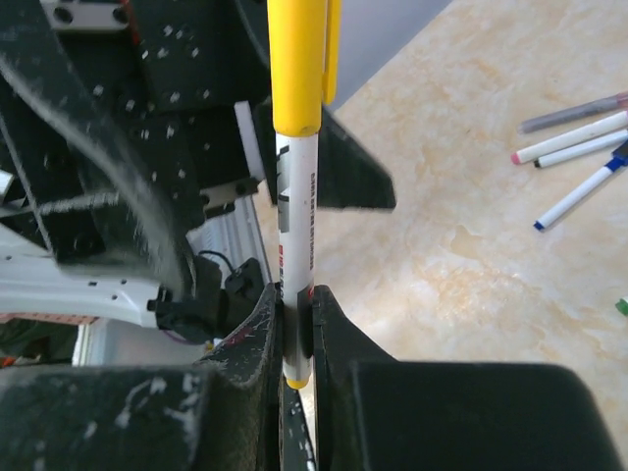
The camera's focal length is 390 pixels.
<question>what's the side-to-side gap from the fingers to the slim white marker at pixel (615,122)
A rough figure will do. Reply in plain English.</question>
<answer>For the slim white marker at pixel (615,122): 26 centimetres right.</answer>
<question>What's the along-axis gap between the gripper tips and the slim white marker at pixel (615,122)? A rough figure will do. Reply in plain English.</question>
<answer>About 20 centimetres along the axis.</answer>
